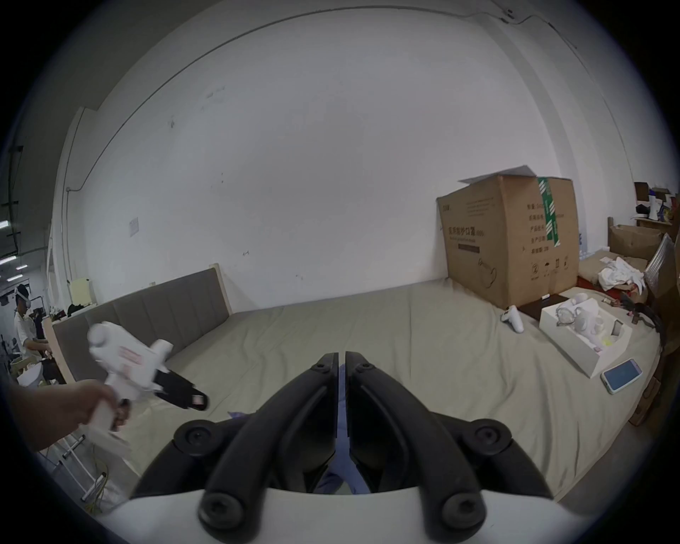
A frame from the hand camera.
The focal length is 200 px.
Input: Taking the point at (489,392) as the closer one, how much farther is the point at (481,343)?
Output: 6.4 inches.
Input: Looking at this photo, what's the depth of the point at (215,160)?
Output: 45.2 inches.
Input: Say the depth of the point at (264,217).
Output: 47.4 inches.
